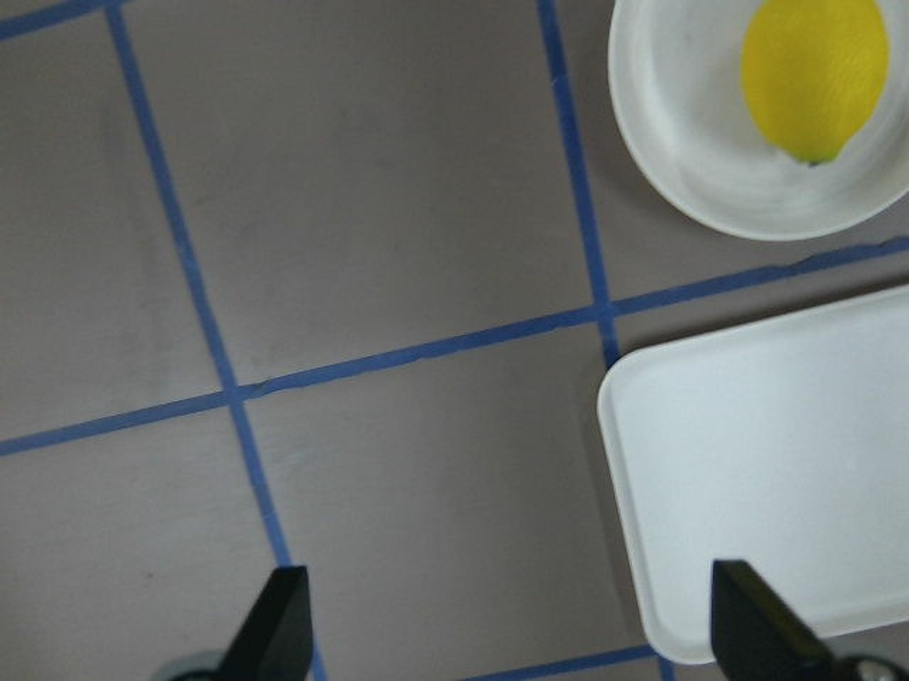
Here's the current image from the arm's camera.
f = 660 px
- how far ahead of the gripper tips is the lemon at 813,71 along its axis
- 17.0 cm in the pointing direction.
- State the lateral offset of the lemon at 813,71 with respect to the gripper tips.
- 15.6 cm right, more or less.
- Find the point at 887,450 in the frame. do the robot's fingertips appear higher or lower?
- The robot's fingertips are lower in the frame.
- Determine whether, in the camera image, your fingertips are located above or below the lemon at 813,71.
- The fingertips appear below the lemon at 813,71 in the camera image.
